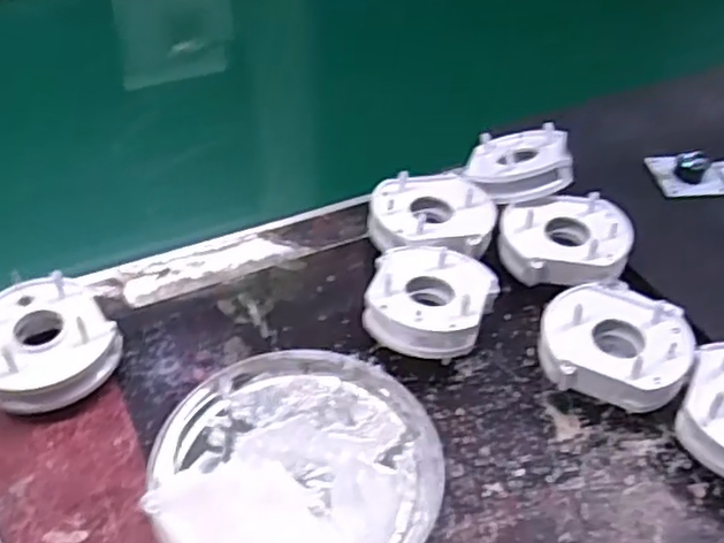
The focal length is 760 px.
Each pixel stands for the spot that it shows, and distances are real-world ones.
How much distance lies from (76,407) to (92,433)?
0.057ft

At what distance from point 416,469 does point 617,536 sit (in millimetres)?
93

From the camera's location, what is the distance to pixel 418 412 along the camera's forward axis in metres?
0.369

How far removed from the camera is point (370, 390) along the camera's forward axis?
15.37 inches

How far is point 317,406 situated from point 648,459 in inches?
6.41

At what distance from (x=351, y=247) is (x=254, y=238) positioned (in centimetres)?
6.1

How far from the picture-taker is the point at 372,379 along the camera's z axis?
388 mm

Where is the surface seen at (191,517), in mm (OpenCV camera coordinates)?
(-71, 102, 317)

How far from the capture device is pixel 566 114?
0.568 metres

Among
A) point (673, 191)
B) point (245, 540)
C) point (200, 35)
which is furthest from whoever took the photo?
point (200, 35)

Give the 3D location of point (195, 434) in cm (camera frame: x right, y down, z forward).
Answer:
(-8.0, 7.8, 36.7)

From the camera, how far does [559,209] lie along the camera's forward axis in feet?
1.483

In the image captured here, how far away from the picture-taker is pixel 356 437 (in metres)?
0.369

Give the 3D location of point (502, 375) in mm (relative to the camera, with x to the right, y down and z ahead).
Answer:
(74, 55, 402)

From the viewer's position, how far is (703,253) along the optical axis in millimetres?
477

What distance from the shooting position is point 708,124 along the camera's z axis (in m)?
0.552

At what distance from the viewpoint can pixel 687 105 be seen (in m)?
0.570

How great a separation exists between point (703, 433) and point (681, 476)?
0.081ft

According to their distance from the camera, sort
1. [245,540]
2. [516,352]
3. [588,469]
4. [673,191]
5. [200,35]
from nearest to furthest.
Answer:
[245,540] < [588,469] < [516,352] < [673,191] < [200,35]

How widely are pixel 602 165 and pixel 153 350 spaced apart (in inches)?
12.82

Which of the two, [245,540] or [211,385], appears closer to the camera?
[245,540]

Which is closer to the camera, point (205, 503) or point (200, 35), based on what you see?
point (205, 503)

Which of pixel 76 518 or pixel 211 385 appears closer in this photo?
pixel 76 518
